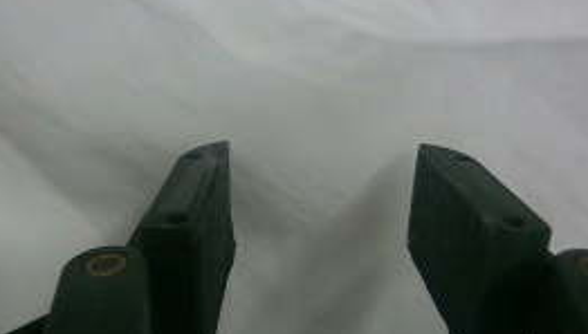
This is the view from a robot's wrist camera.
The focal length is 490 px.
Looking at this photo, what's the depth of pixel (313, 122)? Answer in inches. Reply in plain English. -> Looks like 6.5 in.
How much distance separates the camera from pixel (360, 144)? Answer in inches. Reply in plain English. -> It's 6.4 in away.
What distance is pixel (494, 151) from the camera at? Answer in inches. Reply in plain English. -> Around 6.7 in.
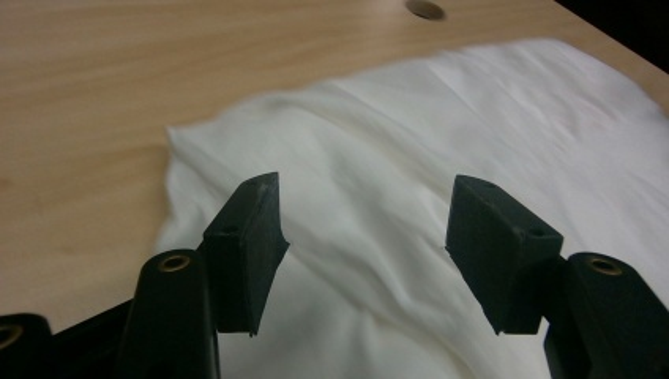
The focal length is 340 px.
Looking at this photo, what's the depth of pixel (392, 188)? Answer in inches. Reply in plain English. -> Looks like 8.6 in.
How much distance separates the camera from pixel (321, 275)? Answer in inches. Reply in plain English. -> It's 6.9 in away.
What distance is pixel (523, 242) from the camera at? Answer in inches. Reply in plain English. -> Around 2.8 in.
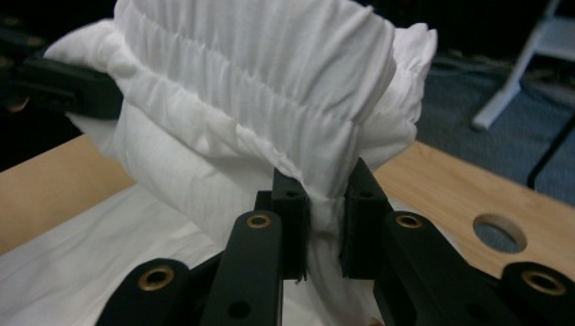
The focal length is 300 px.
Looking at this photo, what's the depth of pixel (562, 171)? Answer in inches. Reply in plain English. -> Looks like 43.2 in.
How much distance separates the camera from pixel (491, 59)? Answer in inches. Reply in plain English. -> It's 69.8 in away.
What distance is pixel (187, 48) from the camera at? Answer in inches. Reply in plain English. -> Around 4.4 in.
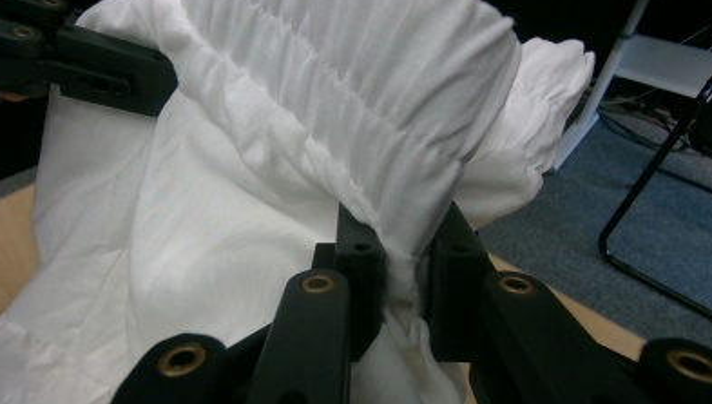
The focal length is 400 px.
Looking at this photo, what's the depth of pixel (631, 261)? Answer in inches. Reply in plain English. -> Looks like 43.6 in.
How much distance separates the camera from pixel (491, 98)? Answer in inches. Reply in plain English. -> It's 3.2 in away.
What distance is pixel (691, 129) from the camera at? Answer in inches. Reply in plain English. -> Around 35.0 in.
